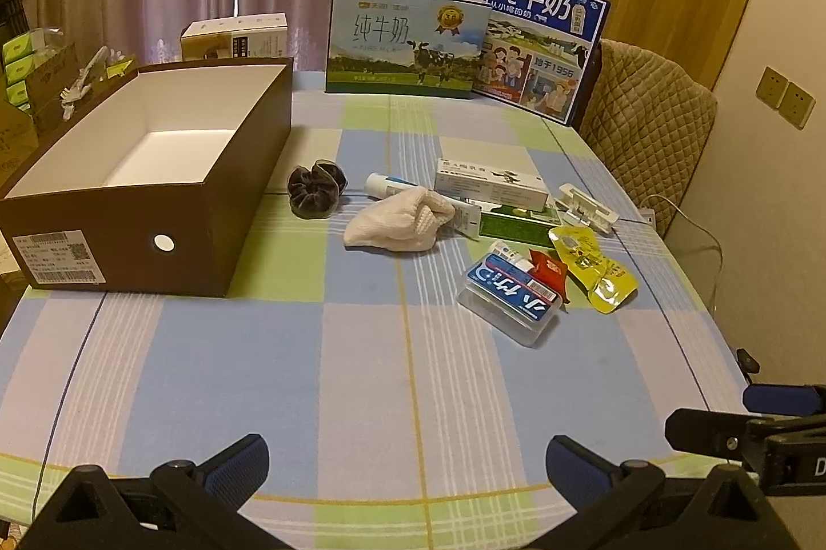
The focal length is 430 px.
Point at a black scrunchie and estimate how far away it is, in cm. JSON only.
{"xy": [315, 188], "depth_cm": 41.8}
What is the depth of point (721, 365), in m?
0.369
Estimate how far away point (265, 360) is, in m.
0.304
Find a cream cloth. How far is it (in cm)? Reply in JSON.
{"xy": [399, 220], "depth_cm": 36.5}
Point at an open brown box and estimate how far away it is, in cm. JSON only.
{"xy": [202, 201], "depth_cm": 25.9}
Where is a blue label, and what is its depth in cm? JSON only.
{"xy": [512, 296], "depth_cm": 34.0}
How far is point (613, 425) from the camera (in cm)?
30.8
